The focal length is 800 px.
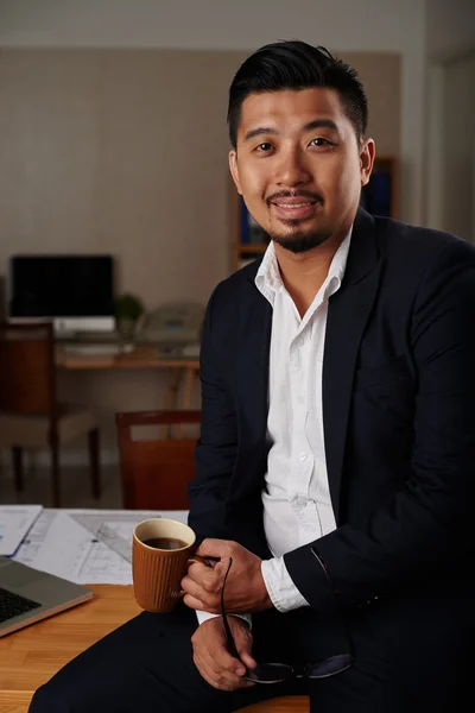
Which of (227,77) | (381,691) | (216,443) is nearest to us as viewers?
(381,691)

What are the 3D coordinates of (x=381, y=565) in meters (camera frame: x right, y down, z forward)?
(0.22, 0.31, 1.20)

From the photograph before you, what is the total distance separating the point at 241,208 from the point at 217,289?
355cm

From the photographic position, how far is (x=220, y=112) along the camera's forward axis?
506 centimetres

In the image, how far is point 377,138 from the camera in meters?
5.12

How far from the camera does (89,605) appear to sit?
1320 mm

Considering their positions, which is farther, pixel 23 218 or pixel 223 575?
pixel 23 218

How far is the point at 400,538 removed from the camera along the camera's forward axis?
3.94ft

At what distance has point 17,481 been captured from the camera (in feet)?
15.3

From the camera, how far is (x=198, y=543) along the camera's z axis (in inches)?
56.1

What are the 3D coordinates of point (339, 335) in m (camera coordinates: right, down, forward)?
(0.16, -0.03, 1.30)

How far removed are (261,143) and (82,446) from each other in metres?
4.24

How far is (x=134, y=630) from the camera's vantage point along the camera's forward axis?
1.27m

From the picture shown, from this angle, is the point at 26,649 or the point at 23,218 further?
the point at 23,218

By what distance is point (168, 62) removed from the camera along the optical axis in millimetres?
5031

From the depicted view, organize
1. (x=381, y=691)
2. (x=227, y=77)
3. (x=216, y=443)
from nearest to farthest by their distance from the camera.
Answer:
1. (x=381, y=691)
2. (x=216, y=443)
3. (x=227, y=77)

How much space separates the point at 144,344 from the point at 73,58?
1.84 metres

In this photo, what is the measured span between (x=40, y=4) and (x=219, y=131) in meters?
1.32

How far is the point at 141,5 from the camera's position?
16.3ft

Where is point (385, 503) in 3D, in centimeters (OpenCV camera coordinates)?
(24, 23, 128)

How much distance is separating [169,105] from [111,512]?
152 inches

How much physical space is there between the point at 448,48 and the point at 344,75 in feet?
13.5

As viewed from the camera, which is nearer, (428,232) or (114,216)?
(428,232)
